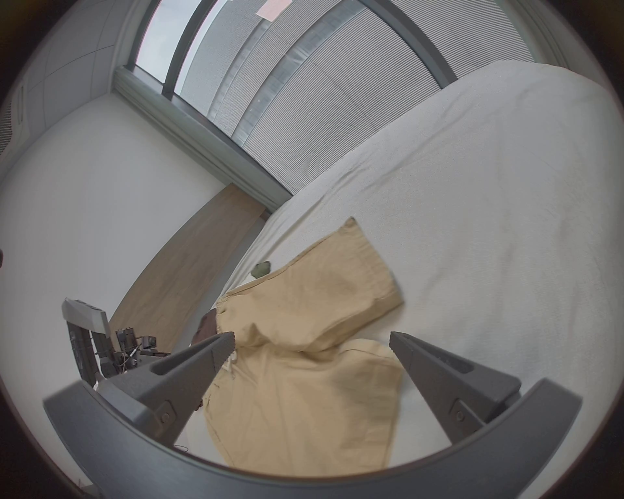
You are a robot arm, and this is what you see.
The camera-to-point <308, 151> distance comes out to 43.9 inches.
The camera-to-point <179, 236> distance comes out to 36.8 inches.
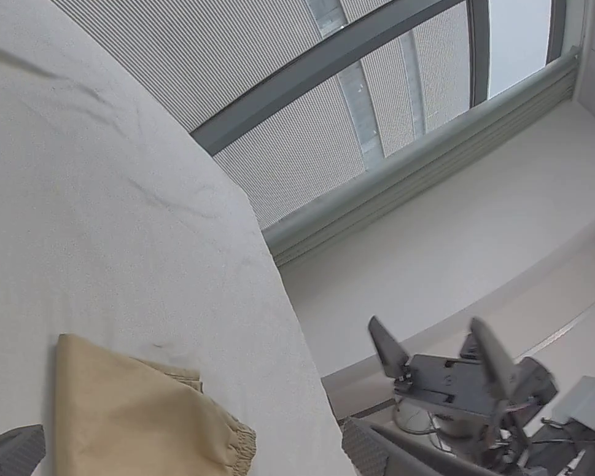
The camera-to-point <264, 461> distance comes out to 17.4 inches.
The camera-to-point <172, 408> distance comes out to 10.6 inches.
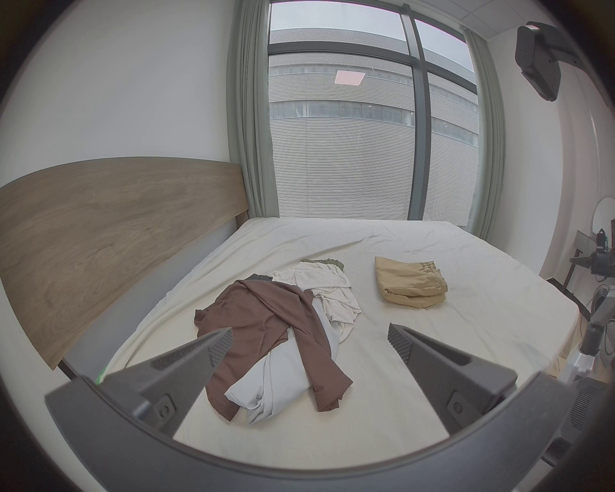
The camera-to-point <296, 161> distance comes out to 53.6 inches.
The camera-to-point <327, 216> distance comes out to 60.6 inches.
